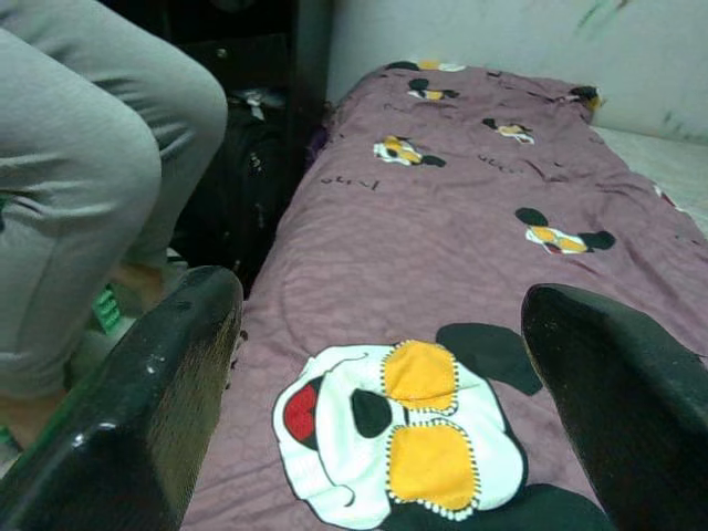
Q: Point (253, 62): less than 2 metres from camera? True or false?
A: True.
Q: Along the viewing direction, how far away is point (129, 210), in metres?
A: Roughly 0.507 metres.
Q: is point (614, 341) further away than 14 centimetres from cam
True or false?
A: False.
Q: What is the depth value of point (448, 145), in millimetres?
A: Roughly 902 millimetres.
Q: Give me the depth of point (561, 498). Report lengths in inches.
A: Roughly 12.1 inches.
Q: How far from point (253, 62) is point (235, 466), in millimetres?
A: Roughly 922 millimetres.
